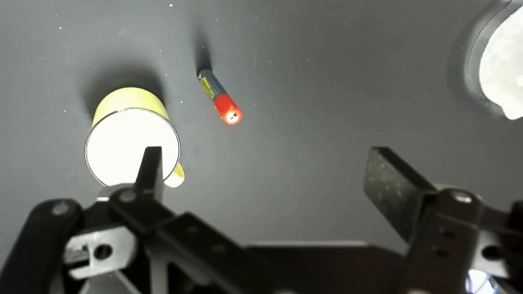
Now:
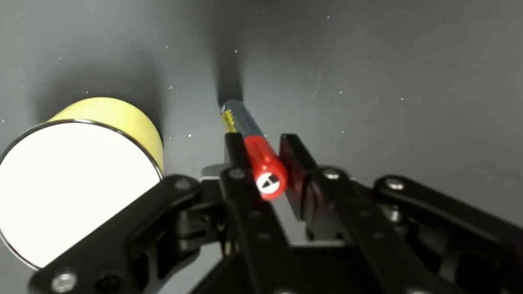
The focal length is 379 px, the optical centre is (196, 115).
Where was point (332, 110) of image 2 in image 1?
[267, 72]
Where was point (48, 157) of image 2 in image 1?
[114, 130]
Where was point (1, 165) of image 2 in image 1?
[89, 138]
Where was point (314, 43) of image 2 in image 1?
[250, 33]
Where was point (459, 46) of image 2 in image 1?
[339, 21]
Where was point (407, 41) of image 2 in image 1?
[306, 23]
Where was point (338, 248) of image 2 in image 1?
on the gripper
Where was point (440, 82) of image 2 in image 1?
[330, 45]
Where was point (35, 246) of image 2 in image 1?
[112, 177]
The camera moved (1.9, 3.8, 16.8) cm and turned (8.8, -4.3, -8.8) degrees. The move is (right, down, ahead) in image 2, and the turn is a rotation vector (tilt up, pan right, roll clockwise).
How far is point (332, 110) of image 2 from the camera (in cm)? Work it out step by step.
Same point in image 1: (267, 72)
Lens distortion: small
Without the rotation = (267, 72) rotated by (-8.8, 4.3, 8.8) degrees = (298, 144)
Disparity in x = 298 - 332 = -34 px
Pixels from centre = 298 - 196 = 102 px
Depth = (focal length * move right - pixels from centre * move ahead) / disparity = (379 * 1.9 - 102 * 16.8) / (-34) = (720.1 - 1713.6) / (-34) = -993.5 / (-34) = 29.2 cm
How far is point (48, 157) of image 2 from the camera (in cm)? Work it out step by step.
Same point in image 1: (114, 130)
Lens distortion: small
Without the rotation = (114, 130) rotated by (-8.8, 4.3, 8.8) degrees = (136, 178)
Disparity in x = 136 - 48 = 88 px
Pixels from centre = 136 - 196 = -60 px
Depth = (focal length * move right - pixels from centre * move ahead) / disparity = (379 * 1.9 - (-60) * 16.8) / 88 = (720.1 - (-1008)) / 88 = 1728.1 / 88 = 19.6 cm
